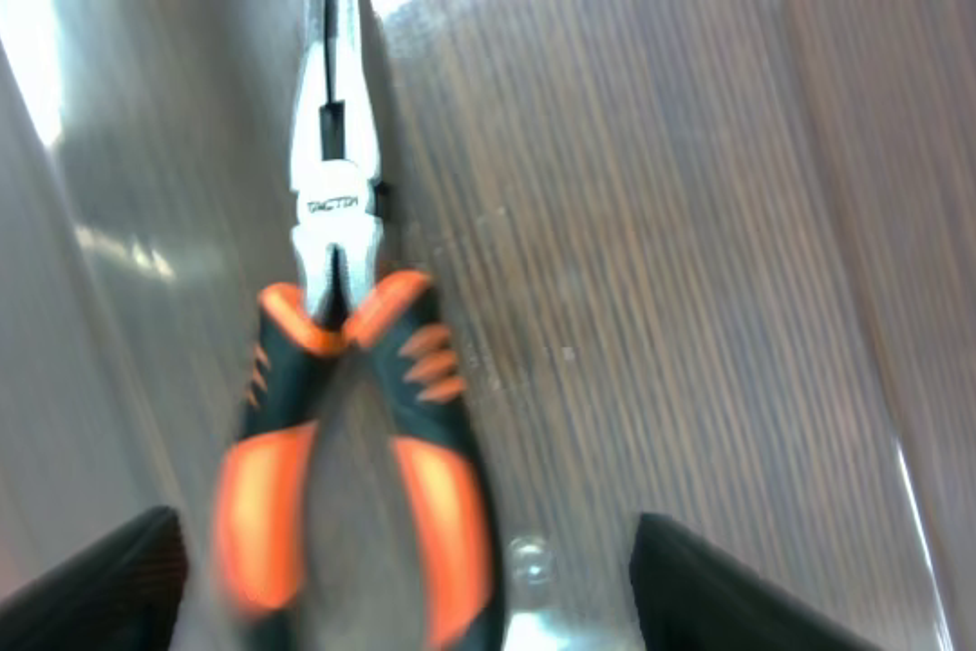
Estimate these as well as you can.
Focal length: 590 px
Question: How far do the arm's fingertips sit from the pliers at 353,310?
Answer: 1.7 inches

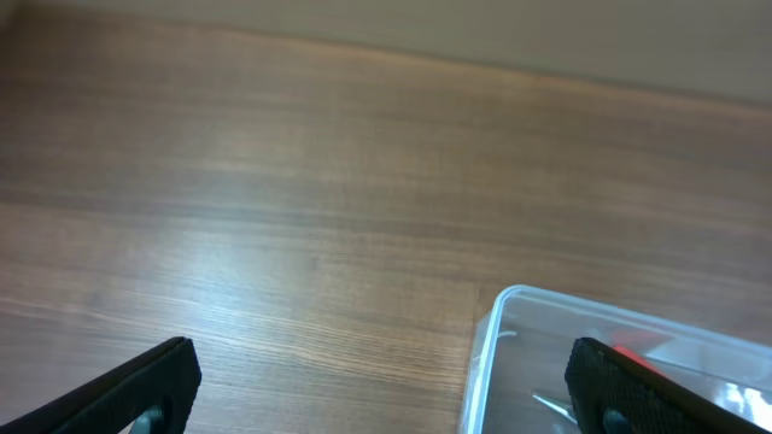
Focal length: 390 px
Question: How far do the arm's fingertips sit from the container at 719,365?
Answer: 16.9 inches

